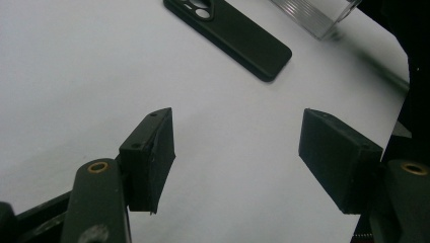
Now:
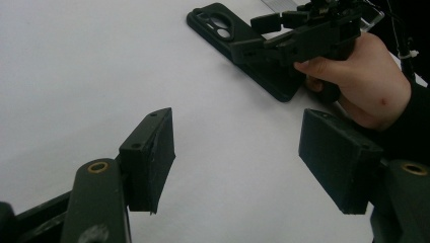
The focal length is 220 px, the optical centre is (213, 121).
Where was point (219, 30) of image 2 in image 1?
[198, 10]
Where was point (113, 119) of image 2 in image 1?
[81, 104]
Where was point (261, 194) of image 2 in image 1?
[240, 175]
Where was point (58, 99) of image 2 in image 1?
[22, 86]
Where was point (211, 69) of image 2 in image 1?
[189, 50]
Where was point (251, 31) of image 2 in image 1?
[231, 9]
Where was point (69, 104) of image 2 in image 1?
[34, 90]
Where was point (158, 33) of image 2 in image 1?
[133, 16]
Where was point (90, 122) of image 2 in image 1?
[57, 107]
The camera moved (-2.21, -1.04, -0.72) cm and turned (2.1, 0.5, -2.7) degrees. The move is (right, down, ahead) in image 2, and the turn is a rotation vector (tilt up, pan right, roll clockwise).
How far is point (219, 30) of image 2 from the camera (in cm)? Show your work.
Match in image 1: (198, 10)
Lens distortion: small
With the camera's turn undone = (198, 10) rotated by (-2.1, -0.5, 2.7) degrees = (201, 19)
Parallax in x = 201 - 219 = -18 px
Pixels from centre = 201 - 213 = -12 px
Depth = (focal length × move right - pixels from centre × move ahead) / parallax = (220 × (-2.21) - (-12) × (-0.72)) / (-18) = (-486.2 - 8.64) / (-18) = -494.84 / (-18) = 27.5 cm
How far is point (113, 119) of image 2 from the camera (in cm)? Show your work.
Match in image 1: (81, 104)
Lens distortion: small
With the camera's turn undone = (81, 104) rotated by (-2.1, -0.5, 2.7) degrees = (79, 106)
Parallax in x = 79 - 113 = -34 px
Pixels from centre = 79 - 213 = -134 px
Depth = (focal length × move right - pixels from centre × move ahead) / parallax = (220 × (-2.21) - (-134) × (-0.72)) / (-34) = (-486.2 - 96.48) / (-34) = -582.68 / (-34) = 17.1 cm
